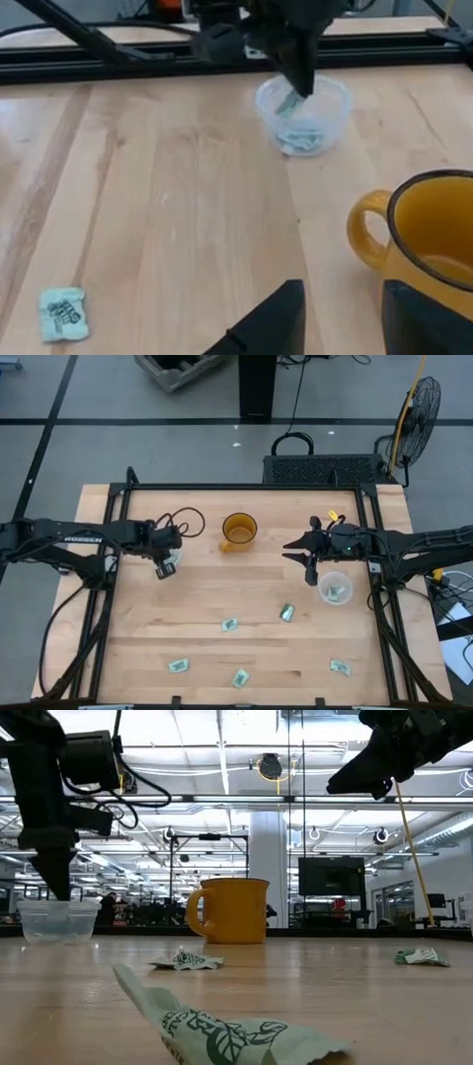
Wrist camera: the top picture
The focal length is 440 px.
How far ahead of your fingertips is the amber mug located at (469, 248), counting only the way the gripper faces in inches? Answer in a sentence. Only counting the approach direction, the amber mug located at (469, 248) is forward of the fingertip plane by 8.9 inches.
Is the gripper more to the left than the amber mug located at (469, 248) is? Yes.
